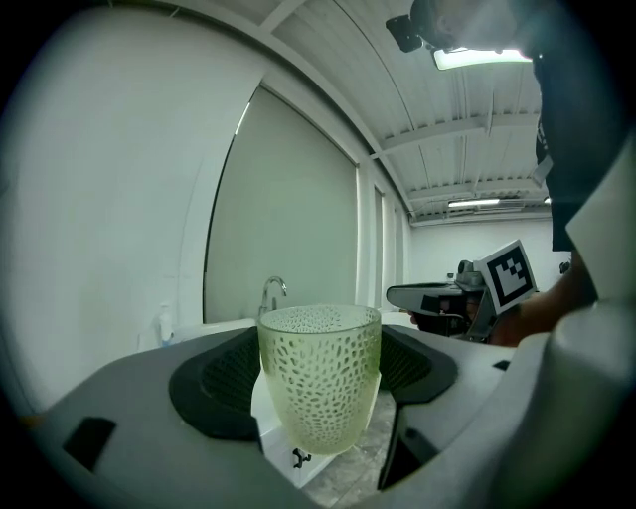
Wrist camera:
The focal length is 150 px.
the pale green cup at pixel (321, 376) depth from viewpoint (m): 0.073
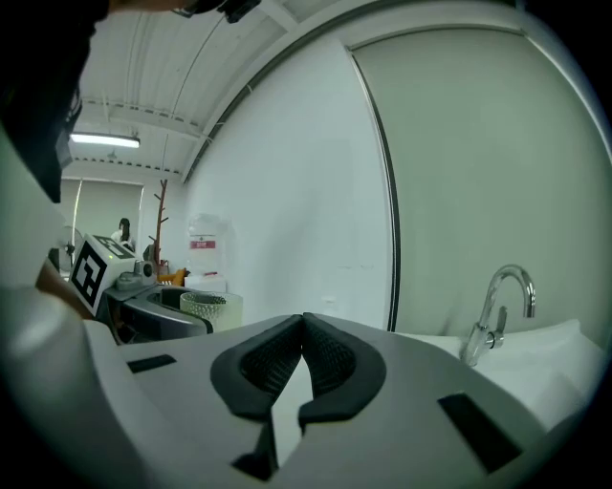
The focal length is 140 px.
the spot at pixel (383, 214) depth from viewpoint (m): 0.369
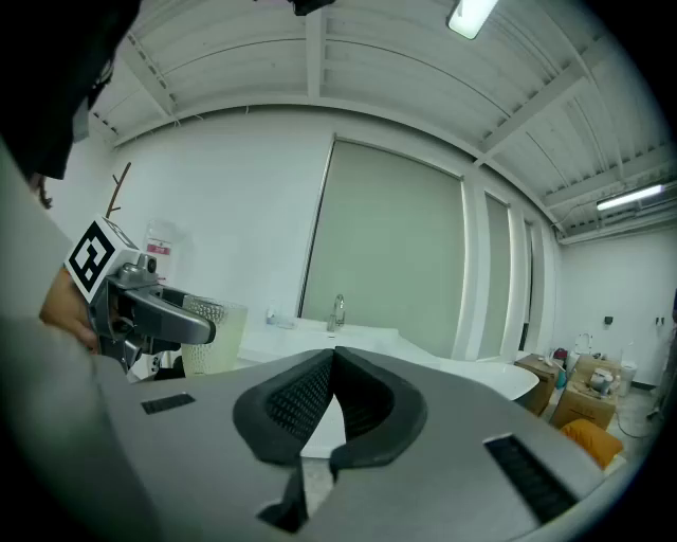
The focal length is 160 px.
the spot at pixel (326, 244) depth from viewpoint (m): 1.233
